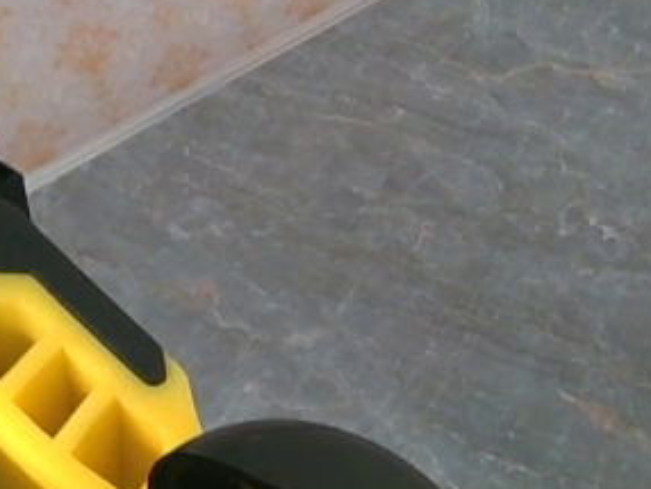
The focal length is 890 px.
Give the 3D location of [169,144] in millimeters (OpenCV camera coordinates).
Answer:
(-118, -76, 663)

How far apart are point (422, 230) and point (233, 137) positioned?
17.0 cm

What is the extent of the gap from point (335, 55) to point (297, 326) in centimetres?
26.0

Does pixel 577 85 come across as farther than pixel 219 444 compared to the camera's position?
Yes

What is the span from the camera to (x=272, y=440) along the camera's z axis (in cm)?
10.9

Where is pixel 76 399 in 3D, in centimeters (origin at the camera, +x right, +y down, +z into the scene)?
(-3.6, 2.3, 12.8)

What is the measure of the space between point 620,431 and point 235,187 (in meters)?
0.294

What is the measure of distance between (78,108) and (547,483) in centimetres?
48.4

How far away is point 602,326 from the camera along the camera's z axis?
509mm

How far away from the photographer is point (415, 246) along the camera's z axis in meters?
0.566

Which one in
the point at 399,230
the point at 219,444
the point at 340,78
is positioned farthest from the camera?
the point at 340,78

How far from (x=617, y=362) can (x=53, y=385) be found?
41.9 cm

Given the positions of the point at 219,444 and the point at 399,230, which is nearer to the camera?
the point at 219,444

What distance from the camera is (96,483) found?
0.117 m

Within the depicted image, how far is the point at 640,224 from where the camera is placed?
0.553 meters

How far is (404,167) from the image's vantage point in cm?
61.3

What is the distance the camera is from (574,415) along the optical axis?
477 mm

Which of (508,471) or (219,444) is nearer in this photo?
(219,444)

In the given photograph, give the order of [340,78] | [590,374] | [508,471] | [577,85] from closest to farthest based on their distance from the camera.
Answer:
[508,471] < [590,374] < [577,85] < [340,78]

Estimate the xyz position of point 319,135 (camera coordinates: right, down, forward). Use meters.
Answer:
(-0.005, -0.079, 0.644)

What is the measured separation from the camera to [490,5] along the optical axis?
2.361 ft

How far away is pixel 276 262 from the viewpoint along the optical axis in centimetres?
57.2

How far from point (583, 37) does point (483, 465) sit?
358 mm
